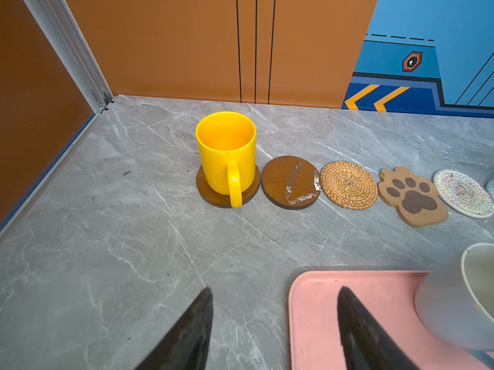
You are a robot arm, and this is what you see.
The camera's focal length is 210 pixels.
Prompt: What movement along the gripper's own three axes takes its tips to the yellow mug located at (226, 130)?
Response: Left by 2.8 in, up by 0.4 in, forward by 10.2 in

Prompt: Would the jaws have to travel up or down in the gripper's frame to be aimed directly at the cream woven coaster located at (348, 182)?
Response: Down

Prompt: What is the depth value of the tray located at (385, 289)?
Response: 11.0 in

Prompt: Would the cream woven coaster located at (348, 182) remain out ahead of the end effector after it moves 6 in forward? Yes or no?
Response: Yes

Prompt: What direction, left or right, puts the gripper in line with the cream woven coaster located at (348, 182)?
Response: Right

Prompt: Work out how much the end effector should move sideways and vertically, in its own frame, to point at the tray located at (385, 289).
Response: Right by 5.9 in, down by 6.3 in

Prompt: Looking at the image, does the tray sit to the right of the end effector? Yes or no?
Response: Yes

